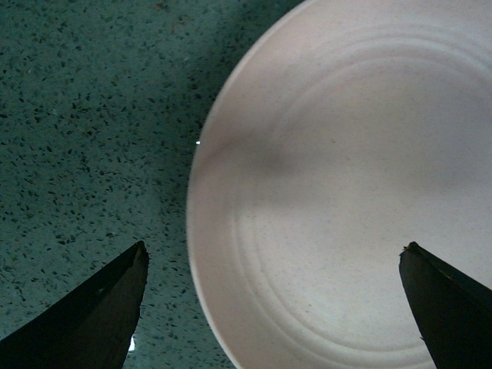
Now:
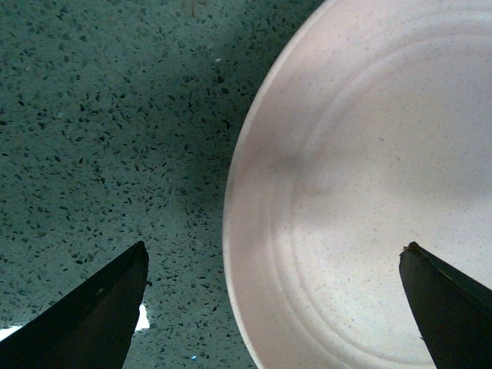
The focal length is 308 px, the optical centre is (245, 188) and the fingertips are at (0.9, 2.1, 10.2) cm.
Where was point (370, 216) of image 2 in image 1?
[324, 209]
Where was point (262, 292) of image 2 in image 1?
[226, 274]
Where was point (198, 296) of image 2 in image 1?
[169, 278]
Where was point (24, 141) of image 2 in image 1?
[21, 133]
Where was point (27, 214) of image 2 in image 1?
[18, 196]
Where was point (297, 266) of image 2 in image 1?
[259, 253]
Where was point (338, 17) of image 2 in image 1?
[290, 37]
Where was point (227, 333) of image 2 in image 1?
[195, 315]
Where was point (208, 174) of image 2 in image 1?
[181, 167]
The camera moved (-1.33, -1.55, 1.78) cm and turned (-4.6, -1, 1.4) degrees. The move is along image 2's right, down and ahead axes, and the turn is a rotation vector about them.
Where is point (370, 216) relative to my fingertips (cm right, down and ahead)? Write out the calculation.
Match in image 1: (324, 209)
Lens distortion: small
Corrected for the turn = (324, 209) rotated by (4.6, 1, -1.4) degrees = (330, 182)
Shift in x = 330 - 370 = -40 px
Pixels from centre = 330 - 245 = 85 px
Depth = (focal length * move right - pixels from centre * move ahead) / shift = (308 * (-1.33) - 85 * 1.78) / (-40) = (-409.64 - 151.3) / (-40) = -560.94 / (-40) = 14.0 cm
Right of the camera = (x - centre x) * depth / focal length = (370 - 245) * 14.0 / 308 = 5.7 cm
Down from the camera = (y - centre y) * depth / focal length = (216 - 188) * 14.0 / 308 = 1.3 cm
Offset = (right, down, depth) - fingertips = (5.7, 1.3, 14.0) - (0.9, 2.1, 10.2) = (4.8, -0.8, 3.8) cm
If I closed now, would that point be between the fingertips? no
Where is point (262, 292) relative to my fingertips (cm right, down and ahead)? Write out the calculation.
Match in image 1: (226, 274)
Lens distortion: small
Corrected for the turn = (226, 274) rotated by (4.6, 1, -1.4) degrees = (233, 248)
Shift in y = 248 - 292 = -44 px
Pixels from centre = 248 - 188 = 60 px
Depth = (focal length * move down - pixels from centre * move ahead) / shift = (308 * (-1.55) - 60 * 1.78) / (-44) = (-477.4 - 106.8) / (-44) = -584.2 / (-44) = 13.3 cm
Right of the camera = (x - centre x) * depth / focal length = (262 - 245) * 13.3 / 308 = 0.7 cm
Down from the camera = (y - centre y) * depth / focal length = (292 - 188) * 13.3 / 308 = 4.5 cm
Offset = (right, down, depth) - fingertips = (0.7, 4.5, 13.3) - (0.9, 2.1, 10.2) = (-0.2, 2.4, 3.1) cm
If I closed now, would that point be between the fingertips? no
